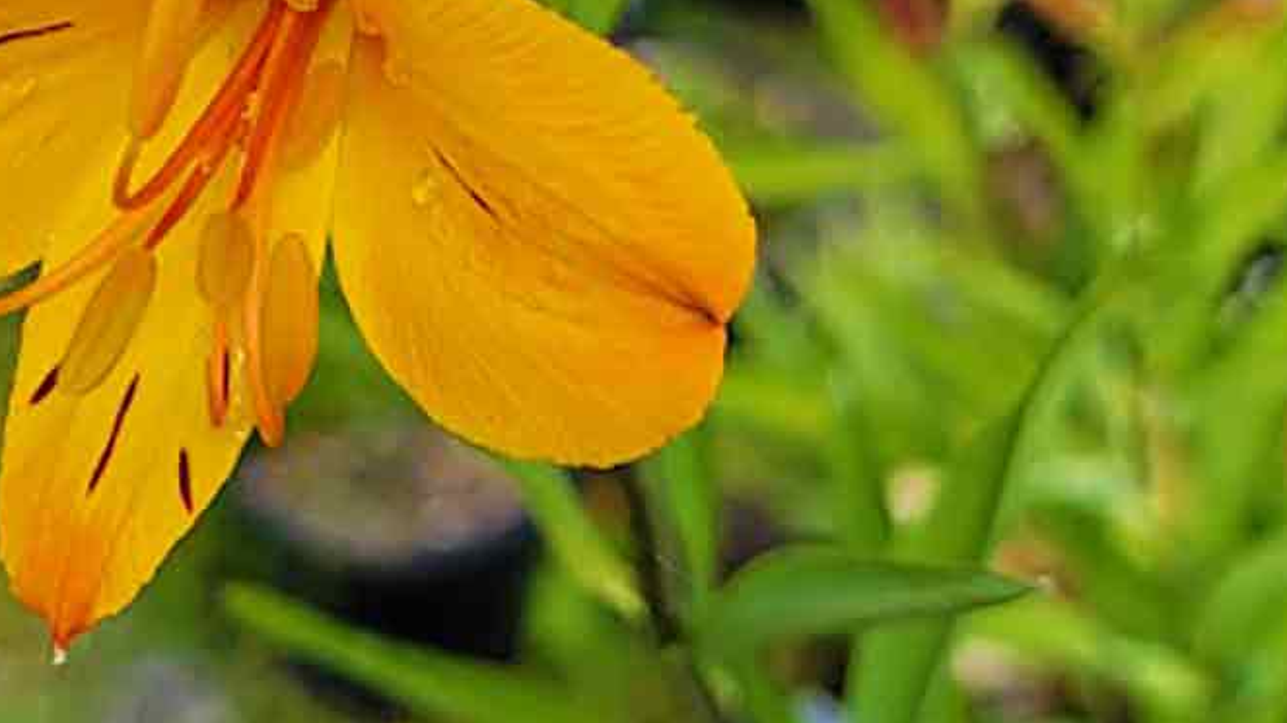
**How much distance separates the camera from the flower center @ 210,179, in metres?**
Roughly 0.18 metres.

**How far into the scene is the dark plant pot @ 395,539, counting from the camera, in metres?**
Roughly 0.46 metres.

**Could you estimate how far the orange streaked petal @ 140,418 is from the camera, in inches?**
Roughly 7 inches.

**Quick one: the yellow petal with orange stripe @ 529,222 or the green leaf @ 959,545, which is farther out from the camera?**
The green leaf.

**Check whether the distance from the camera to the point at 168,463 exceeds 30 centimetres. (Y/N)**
N.

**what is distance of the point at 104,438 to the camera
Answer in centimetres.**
Roughly 18 centimetres.

